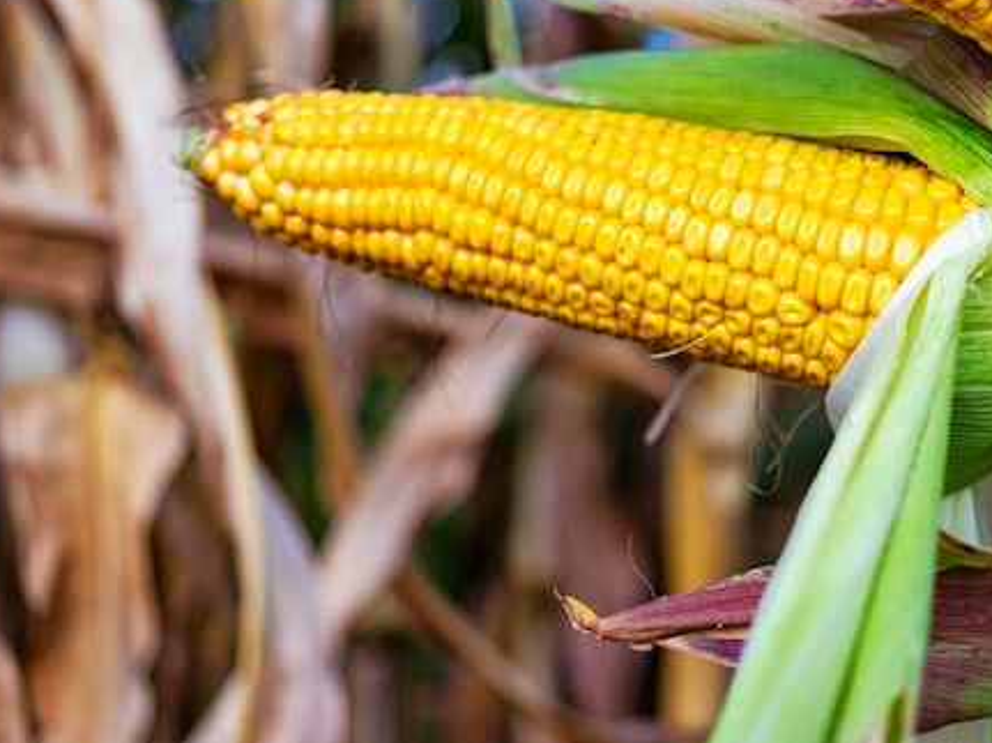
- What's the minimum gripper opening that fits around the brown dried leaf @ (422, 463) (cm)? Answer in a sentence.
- The physical width of the brown dried leaf @ (422, 463) comes out to 3.7 cm.
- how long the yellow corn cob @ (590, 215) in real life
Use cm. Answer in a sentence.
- The longest visible dimension of the yellow corn cob @ (590, 215) is 15.3 cm.
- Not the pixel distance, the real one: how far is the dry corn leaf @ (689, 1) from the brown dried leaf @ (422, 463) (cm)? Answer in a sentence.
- The 3D distance between the dry corn leaf @ (689, 1) and the brown dried leaf @ (422, 463) comes to 35.3 cm.
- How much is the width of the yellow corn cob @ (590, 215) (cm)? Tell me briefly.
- Edge to edge, the yellow corn cob @ (590, 215) spans 4.4 cm.
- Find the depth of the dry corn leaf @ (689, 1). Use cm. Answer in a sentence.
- From the viewpoint of this photo, the dry corn leaf @ (689, 1) is 47.4 cm away.
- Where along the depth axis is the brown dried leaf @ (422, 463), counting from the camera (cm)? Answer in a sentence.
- The brown dried leaf @ (422, 463) lies at roughly 78.1 cm from the camera.
